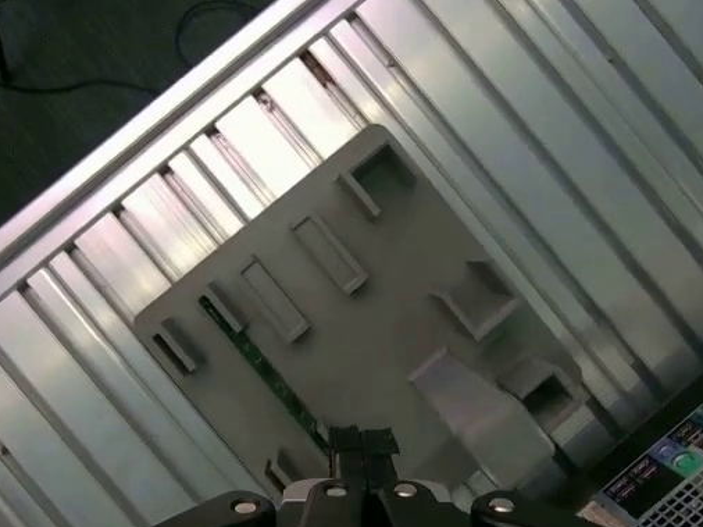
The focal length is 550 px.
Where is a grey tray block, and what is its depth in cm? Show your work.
Position in the image: (357, 278)
Edges: (253, 221), (465, 480)
Apparent size = √((465 − 253)² + (480 − 221)²) = 335 px
True size ≈ 21.5 cm
Distance = focal length × true size ÷ apparent size = 550 × 21.5 ÷ 335 = 35.3 cm
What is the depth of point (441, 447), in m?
0.352
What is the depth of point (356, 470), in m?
0.134
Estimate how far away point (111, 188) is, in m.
0.356
